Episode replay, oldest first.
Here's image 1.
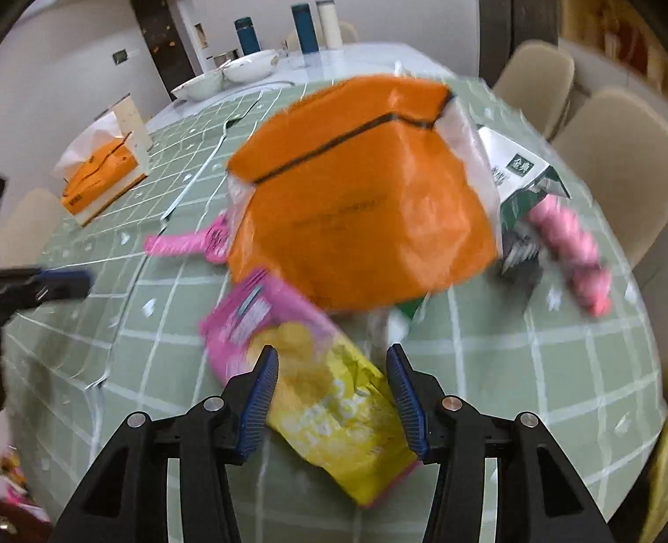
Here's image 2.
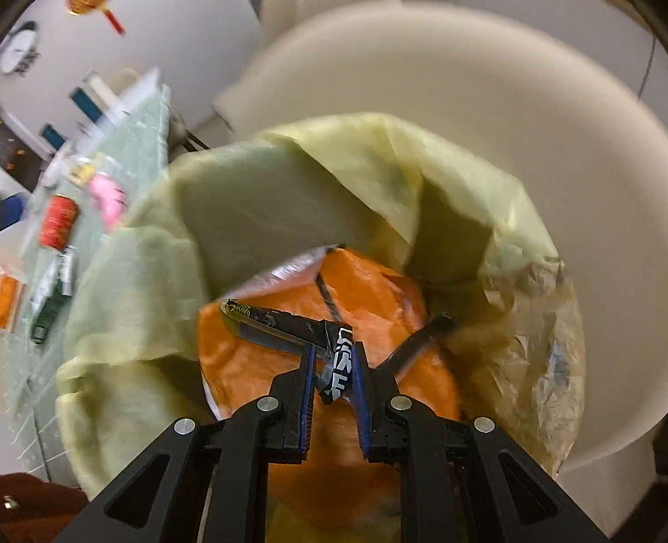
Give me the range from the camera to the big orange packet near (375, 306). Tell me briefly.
I'd estimate 13.5cm.
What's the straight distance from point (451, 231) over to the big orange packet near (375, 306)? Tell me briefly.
I'd say 5.2cm.
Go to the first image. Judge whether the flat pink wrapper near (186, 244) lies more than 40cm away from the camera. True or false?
false
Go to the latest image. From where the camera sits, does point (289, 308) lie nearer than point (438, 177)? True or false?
false
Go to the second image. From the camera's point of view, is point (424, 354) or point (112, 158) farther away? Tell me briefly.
Farther: point (112, 158)
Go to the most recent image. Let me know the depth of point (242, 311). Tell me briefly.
The depth is 12.1cm.
